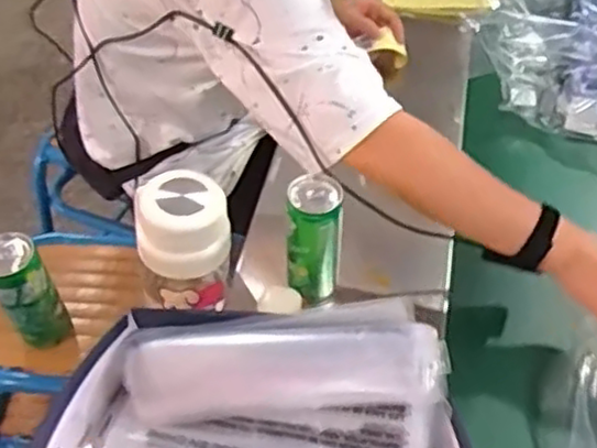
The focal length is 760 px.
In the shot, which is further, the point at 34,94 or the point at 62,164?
the point at 34,94

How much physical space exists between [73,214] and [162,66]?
0.493m

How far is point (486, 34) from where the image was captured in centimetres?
110.4

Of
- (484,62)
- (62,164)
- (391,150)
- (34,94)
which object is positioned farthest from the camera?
(34,94)

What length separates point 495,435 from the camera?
776 millimetres

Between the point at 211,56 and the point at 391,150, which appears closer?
the point at 391,150

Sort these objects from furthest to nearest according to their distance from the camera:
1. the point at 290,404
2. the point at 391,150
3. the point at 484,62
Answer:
the point at 484,62
the point at 391,150
the point at 290,404

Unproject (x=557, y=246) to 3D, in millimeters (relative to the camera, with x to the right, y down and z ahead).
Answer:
(258, 22, 744)

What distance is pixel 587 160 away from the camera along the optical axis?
1022mm

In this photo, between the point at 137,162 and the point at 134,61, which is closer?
the point at 134,61

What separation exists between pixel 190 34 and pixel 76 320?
360 mm

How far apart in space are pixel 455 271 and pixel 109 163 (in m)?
0.527

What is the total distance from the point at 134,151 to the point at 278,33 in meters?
0.366

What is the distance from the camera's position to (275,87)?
2.628 ft

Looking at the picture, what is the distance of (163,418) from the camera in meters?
0.665

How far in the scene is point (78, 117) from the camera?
1068 mm

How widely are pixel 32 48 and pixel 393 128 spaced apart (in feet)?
5.309

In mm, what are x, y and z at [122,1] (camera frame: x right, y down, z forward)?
(-204, -258, 890)

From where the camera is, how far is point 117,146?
1081mm

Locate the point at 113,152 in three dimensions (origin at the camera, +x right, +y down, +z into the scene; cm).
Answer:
(-26.2, -10.1, 108.7)

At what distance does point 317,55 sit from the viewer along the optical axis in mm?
767

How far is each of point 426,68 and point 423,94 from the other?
0.118 ft

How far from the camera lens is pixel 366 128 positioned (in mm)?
762
